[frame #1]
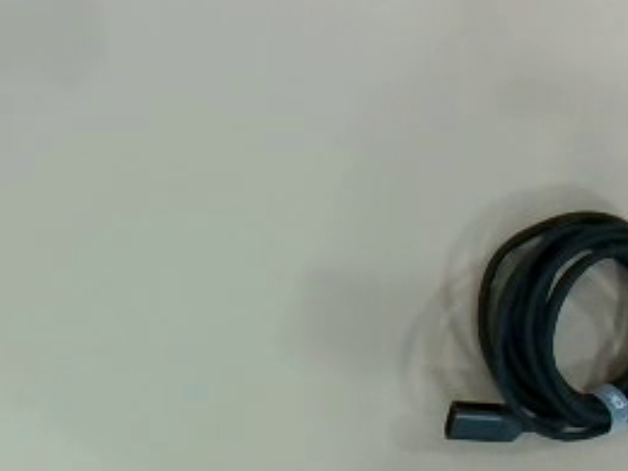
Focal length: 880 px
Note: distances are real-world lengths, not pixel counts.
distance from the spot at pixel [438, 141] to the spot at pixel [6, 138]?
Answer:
0.198 meters
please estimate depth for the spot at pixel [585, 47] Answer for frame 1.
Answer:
0.424 meters
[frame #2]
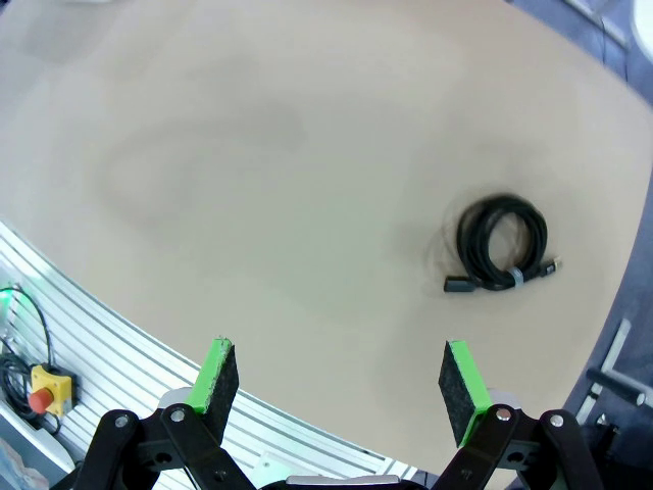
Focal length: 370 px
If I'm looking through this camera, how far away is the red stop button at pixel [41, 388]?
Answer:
0.488 meters
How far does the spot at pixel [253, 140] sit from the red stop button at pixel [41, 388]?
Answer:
0.576 meters
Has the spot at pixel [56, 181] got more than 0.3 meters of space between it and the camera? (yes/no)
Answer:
yes
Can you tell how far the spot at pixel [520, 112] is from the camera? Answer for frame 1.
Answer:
0.414 meters
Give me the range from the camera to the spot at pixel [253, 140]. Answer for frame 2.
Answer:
0.389 meters
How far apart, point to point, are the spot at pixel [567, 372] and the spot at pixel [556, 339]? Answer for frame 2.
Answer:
0.050 meters
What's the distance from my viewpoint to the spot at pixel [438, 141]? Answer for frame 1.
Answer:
0.406 meters
